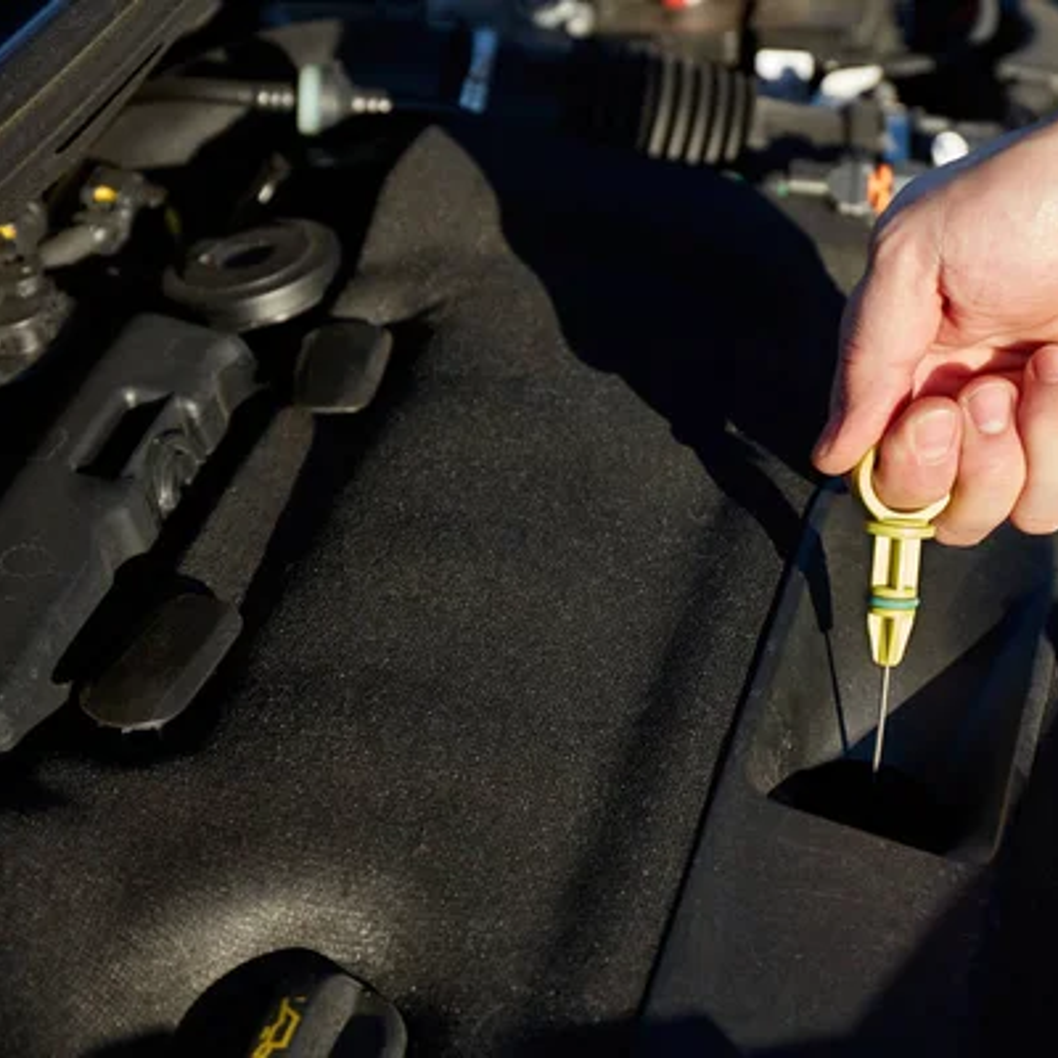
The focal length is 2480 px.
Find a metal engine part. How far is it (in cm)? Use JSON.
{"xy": [257, 276], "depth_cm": 76.8}
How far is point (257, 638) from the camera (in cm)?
68.6
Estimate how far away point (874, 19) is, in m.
0.991
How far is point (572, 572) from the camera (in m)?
0.697
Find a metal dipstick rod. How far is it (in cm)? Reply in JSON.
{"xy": [892, 583], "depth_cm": 68.9}
